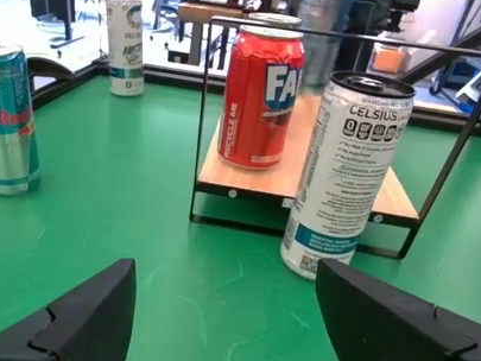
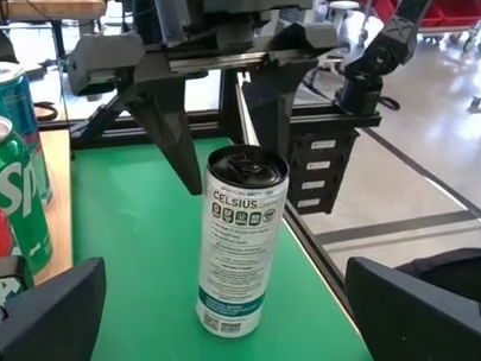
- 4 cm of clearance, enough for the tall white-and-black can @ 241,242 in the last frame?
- no
